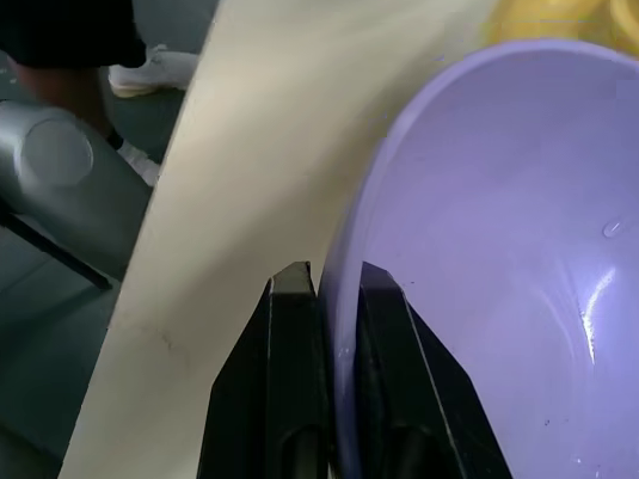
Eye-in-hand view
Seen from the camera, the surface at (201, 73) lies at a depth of 323 millimeters.
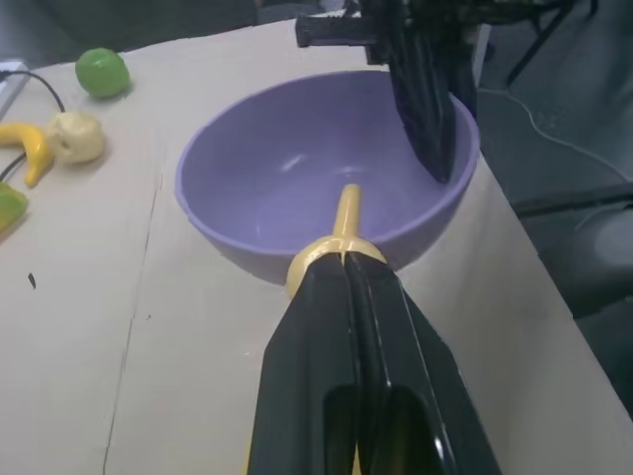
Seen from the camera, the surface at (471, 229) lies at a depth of 357 millimeters.
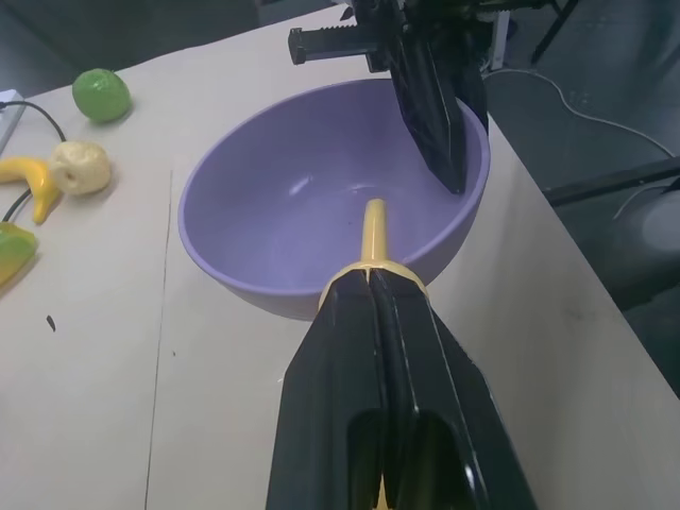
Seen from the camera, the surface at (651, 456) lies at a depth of 242 millimeters.
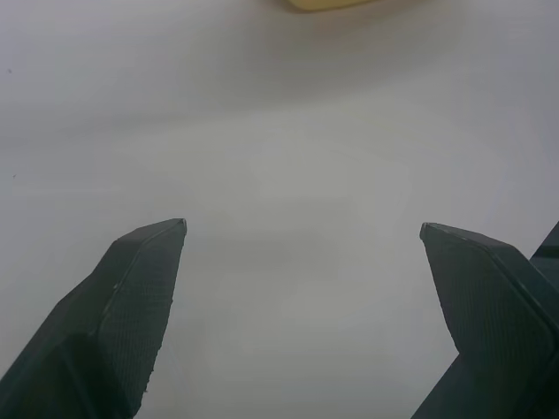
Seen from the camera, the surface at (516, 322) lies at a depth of 62 millimeters.
